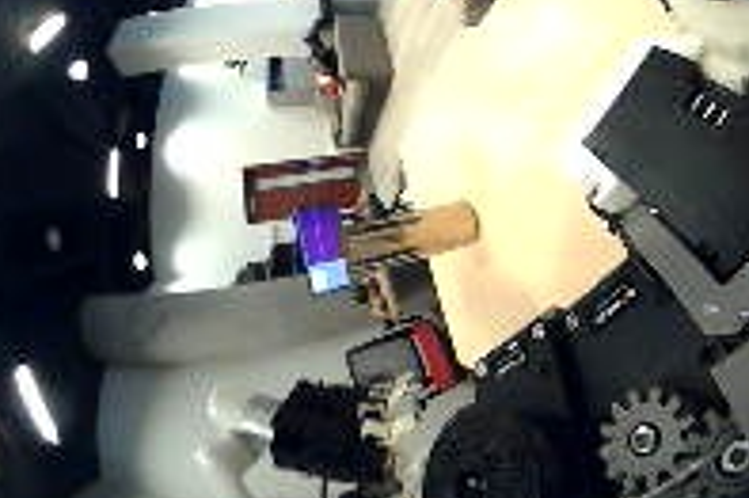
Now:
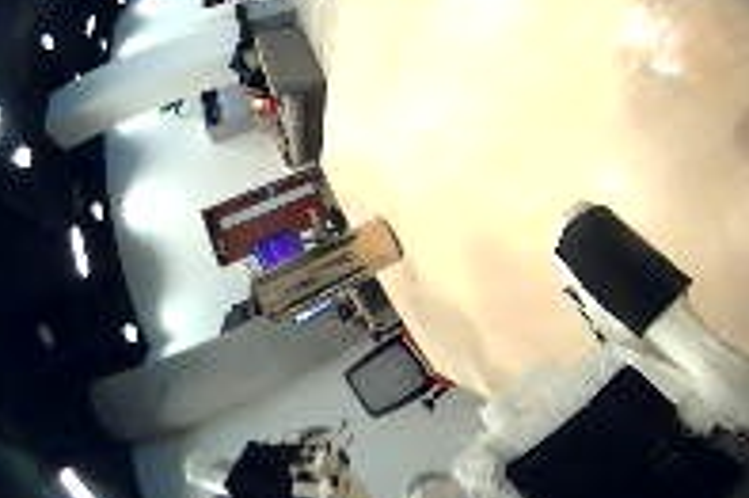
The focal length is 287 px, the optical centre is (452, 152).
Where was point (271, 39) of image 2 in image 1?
[350, 24]
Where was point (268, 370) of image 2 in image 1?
[270, 331]
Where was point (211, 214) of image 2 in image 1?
[250, 173]
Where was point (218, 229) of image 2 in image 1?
[254, 189]
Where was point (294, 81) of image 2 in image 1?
[363, 68]
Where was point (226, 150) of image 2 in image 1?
[279, 117]
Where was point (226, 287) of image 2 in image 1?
[247, 244]
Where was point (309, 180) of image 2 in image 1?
[353, 164]
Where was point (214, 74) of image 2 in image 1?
[287, 43]
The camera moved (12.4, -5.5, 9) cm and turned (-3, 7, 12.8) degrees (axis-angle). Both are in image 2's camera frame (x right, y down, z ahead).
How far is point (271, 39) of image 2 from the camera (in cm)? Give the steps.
Match in image 1: (350, 24)
Lens distortion: too large to triangulate
Depth by eye ≈ 269.5 cm
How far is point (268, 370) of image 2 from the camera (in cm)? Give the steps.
Match in image 1: (270, 331)
Lens distortion: too large to triangulate
Depth by eye ≈ 171.1 cm
